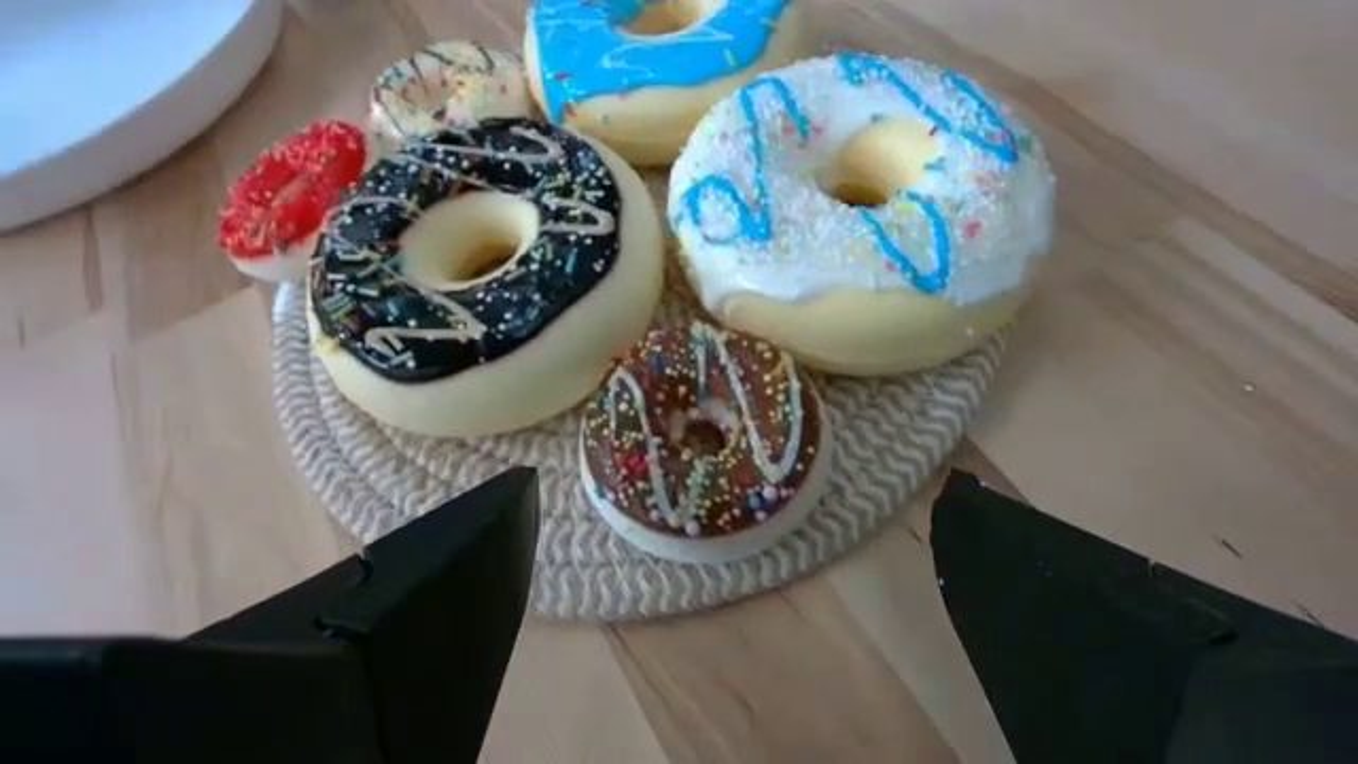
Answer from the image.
Input: Suppose the chocolate-iced donut near (535, 279) is rotated so it points at the pale donut near (875, 283). Does it then point left or right in the camera's view?
Output: right
Input: From the viewpoint of someone standing in front of the camera but facing away from the lens, on which side, right or left, does the chocolate-iced donut near (535, 279) sit relative to the pale donut near (875, 283)?
Output: left
Input: With y pointing up, when moving the mouse from the brown sprinkled donut near (705, 427) to the chocolate-iced donut near (535, 279), is the vertical offset positive or negative?
Output: positive
